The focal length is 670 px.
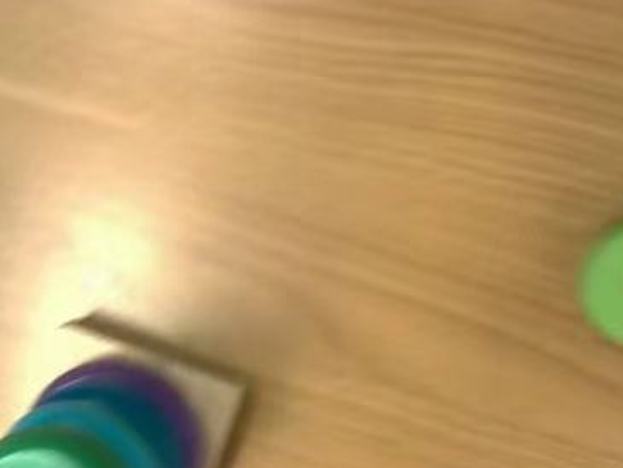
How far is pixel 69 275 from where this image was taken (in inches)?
11.99

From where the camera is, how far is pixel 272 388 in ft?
0.986

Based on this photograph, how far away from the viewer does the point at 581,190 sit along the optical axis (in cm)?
28.8

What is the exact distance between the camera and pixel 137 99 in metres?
0.299

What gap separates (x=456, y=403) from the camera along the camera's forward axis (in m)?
0.295

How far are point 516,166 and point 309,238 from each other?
9.4 centimetres

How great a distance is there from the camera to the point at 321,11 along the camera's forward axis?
292mm

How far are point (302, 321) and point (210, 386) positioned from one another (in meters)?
0.050

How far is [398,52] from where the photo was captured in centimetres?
29.0

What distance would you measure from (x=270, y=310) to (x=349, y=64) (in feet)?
0.372

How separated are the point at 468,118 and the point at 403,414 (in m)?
0.133

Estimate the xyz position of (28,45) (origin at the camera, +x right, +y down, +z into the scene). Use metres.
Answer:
(-0.129, -0.086, 0.301)

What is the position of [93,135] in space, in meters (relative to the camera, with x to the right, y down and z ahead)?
(-0.099, -0.045, 0.301)

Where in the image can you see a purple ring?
[193,431]

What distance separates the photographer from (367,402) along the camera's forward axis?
0.298 m
